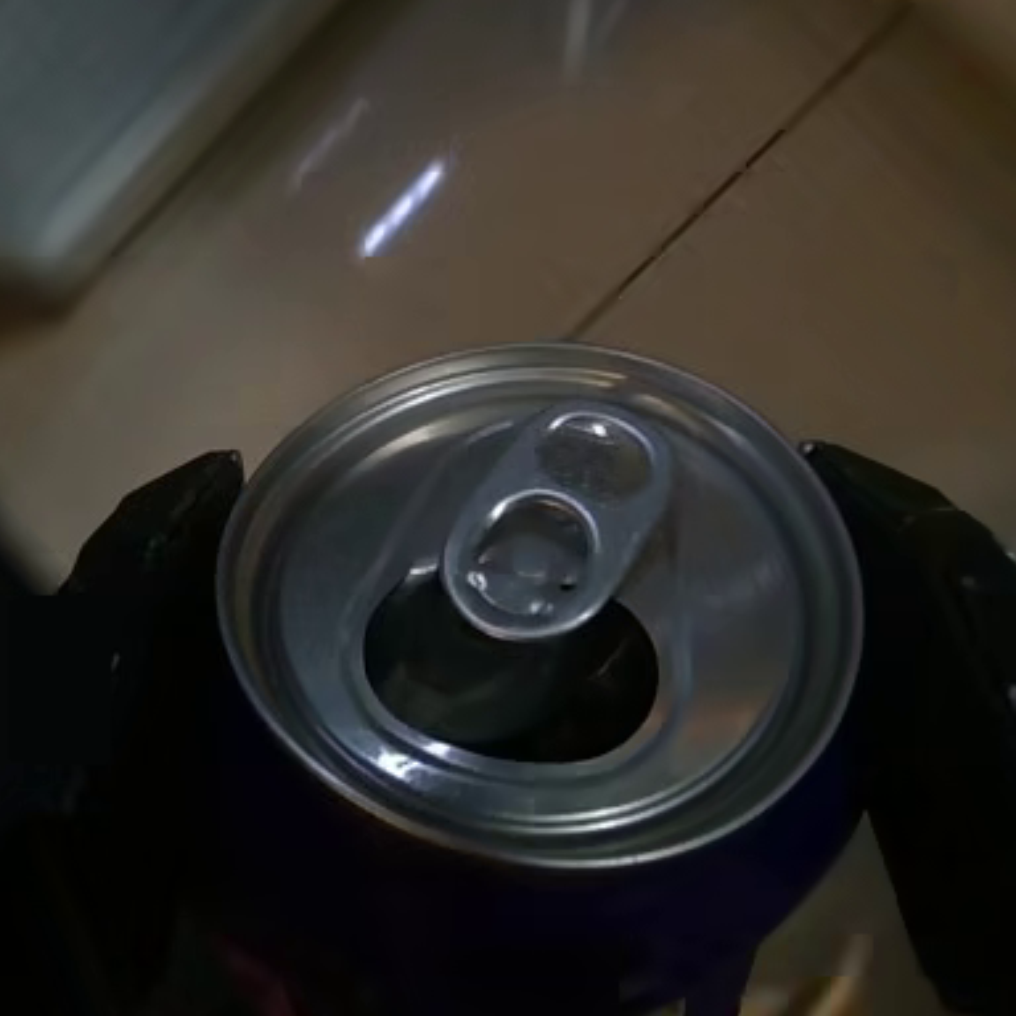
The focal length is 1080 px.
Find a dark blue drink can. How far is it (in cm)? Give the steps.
Position in the image: (506, 805)
Edges: (234, 676), (853, 685)
Size in the image = √((853 − 234)² + (685 − 676)²) = 619 px
True size ≈ 4.3 cm
Depth = focal length × true size ÷ size in the image = 1080 × 4.3 ÷ 619 = 7.5 cm
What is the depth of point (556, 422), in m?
0.088
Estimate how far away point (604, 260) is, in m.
0.694
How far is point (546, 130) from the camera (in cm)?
70.1
